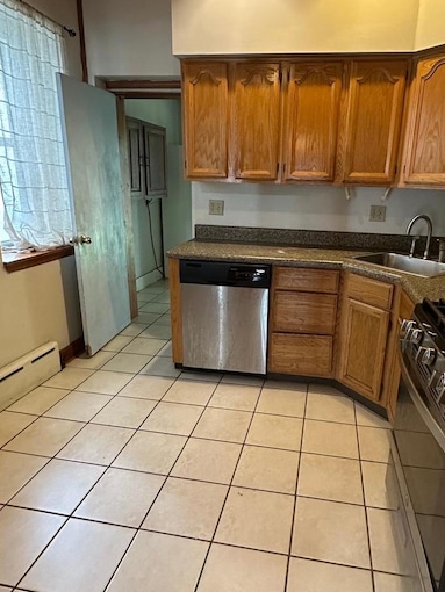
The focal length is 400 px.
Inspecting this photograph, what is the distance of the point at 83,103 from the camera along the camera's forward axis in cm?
294

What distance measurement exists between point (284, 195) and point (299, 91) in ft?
2.35

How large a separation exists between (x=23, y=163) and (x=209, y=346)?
5.37 ft

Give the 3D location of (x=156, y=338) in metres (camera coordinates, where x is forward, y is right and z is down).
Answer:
(3.55, -0.55, 0.37)

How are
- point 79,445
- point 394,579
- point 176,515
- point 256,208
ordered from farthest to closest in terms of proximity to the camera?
point 256,208
point 79,445
point 176,515
point 394,579

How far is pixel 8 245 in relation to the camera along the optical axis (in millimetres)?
2690

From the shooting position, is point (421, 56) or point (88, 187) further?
point (88, 187)

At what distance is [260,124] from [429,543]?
239 centimetres

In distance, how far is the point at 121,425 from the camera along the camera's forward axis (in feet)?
7.67

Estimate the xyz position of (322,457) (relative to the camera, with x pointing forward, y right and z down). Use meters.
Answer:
(2.01, 0.52, 0.83)

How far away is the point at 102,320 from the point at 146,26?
228 cm

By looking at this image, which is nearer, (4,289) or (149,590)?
(149,590)

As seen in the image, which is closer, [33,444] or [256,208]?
[33,444]

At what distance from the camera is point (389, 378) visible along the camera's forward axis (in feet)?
7.17

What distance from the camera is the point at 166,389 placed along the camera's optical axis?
2.72 metres

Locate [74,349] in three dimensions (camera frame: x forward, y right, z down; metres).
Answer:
(3.23, -1.12, 0.42)

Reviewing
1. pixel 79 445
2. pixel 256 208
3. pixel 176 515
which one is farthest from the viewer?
pixel 256 208

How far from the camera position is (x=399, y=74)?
2.32 metres

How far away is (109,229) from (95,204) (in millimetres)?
276

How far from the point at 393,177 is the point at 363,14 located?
0.95 metres

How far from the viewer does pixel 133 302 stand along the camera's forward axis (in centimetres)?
397

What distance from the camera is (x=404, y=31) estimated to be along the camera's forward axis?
2.21 metres

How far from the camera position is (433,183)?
2.26 metres
